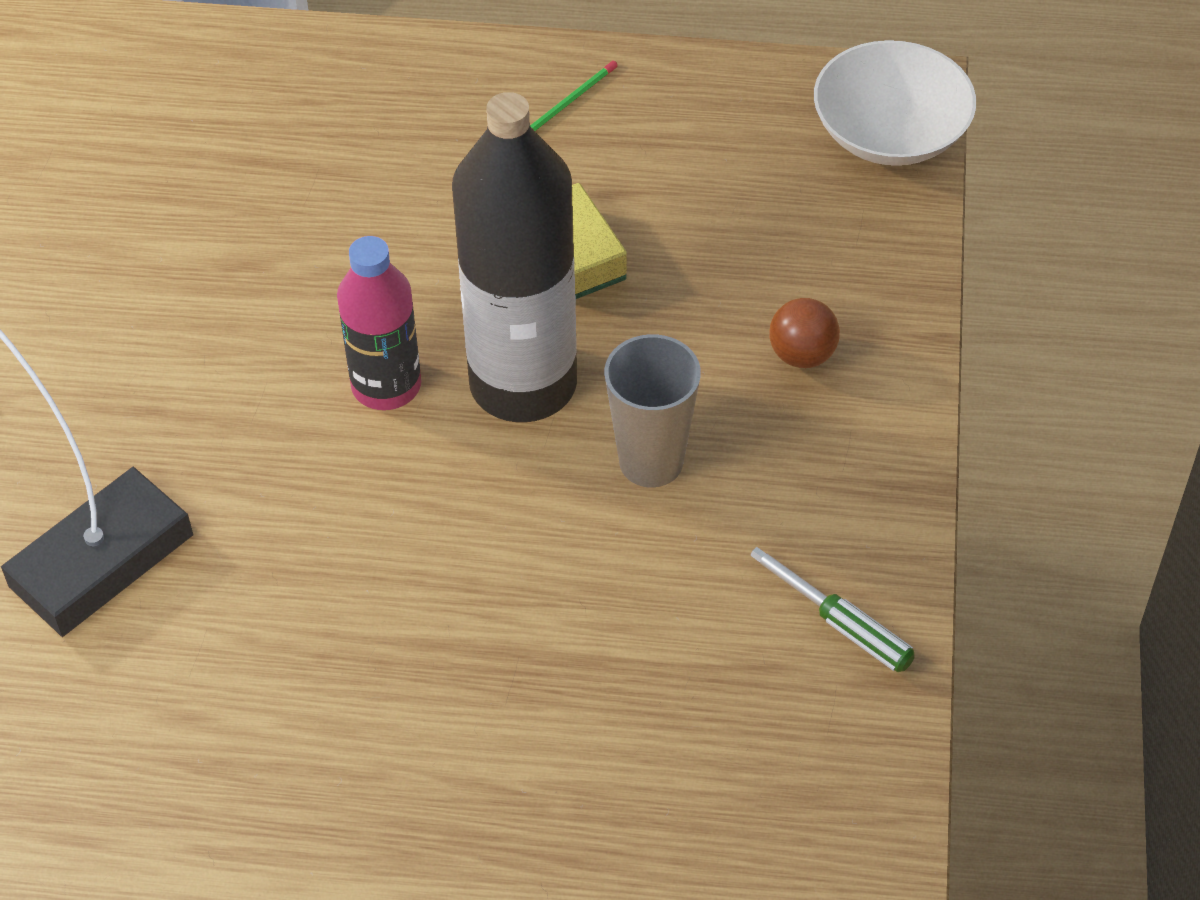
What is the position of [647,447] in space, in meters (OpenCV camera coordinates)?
(0.036, -0.002, 1.797)

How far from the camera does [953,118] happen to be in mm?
2057

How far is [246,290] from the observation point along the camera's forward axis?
77.65 inches

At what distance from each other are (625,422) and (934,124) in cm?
48.0

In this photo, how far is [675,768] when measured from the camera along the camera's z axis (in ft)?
5.585

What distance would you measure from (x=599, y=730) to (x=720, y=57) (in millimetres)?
701

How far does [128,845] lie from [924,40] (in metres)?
2.160

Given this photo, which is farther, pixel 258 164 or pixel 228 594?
pixel 258 164

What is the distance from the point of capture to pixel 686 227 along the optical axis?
6.593 feet

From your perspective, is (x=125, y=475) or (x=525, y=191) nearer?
(x=525, y=191)

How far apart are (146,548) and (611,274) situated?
45.1 centimetres

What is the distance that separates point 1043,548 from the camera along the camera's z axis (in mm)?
2936

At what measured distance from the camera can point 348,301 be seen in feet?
5.926

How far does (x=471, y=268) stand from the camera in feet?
5.764

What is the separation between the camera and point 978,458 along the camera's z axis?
301.9 cm

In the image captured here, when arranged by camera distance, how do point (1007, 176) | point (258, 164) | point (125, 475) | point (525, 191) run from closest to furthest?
1. point (525, 191)
2. point (125, 475)
3. point (258, 164)
4. point (1007, 176)

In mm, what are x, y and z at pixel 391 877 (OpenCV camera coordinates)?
(-146, 299, 1653)
